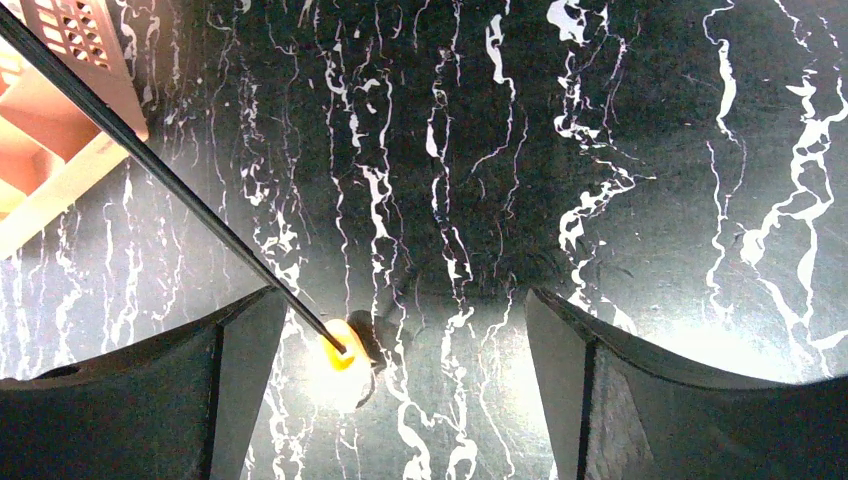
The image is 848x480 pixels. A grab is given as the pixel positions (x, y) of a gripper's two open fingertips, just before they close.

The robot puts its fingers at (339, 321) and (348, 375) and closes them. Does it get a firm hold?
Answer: No

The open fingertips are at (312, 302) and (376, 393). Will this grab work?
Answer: Yes

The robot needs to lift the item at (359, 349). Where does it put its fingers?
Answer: [[318, 350], [367, 347]]

